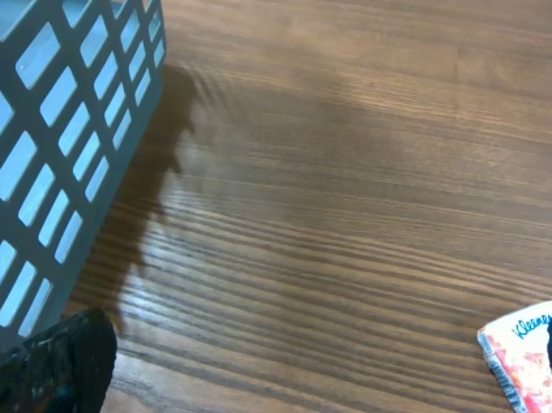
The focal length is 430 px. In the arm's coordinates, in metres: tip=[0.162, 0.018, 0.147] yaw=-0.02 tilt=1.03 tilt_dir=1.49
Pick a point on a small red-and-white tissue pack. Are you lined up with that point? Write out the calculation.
Small red-and-white tissue pack: at (522, 348)
Going straight down, the gripper lands at: (302, 400)
Offset right in the image ≈ 0.120 m
Offset up in the image ≈ 0.025 m
Image right, in the arm's axes = (cos(yaw), sin(yaw)) = (cos(-0.02), sin(-0.02)) = (1.000, -0.020)
Image up, in the arm's axes = (-sin(yaw), cos(yaw)) = (0.020, 1.000)
Move = offset right × image right + offset up × image up = 0.120 × (1.000, -0.020) + 0.025 × (0.020, 1.000) = (0.120, 0.023) m
Target = tip + move = (0.162, 0.018) + (0.120, 0.023) = (0.282, 0.041) m
Length of the move = √(0.120² + 0.023²) = 0.122 m
Lined up (within 0.02 m)? 0.122 ≥ 0.02, so no
